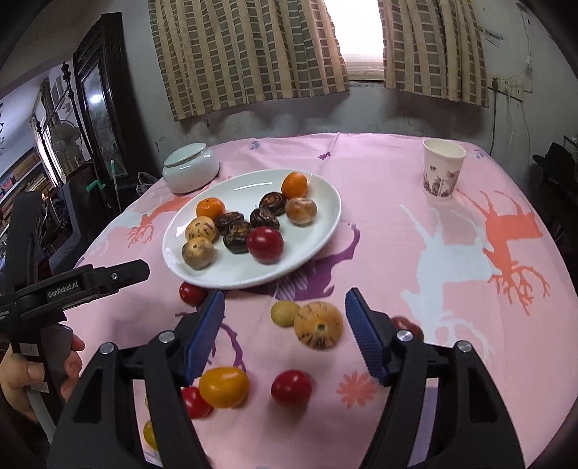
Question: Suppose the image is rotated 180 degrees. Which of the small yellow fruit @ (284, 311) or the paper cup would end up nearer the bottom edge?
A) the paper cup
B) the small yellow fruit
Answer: A

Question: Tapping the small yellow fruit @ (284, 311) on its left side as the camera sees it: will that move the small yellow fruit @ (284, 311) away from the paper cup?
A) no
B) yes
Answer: A

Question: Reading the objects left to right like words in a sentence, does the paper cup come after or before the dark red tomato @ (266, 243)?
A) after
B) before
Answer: A

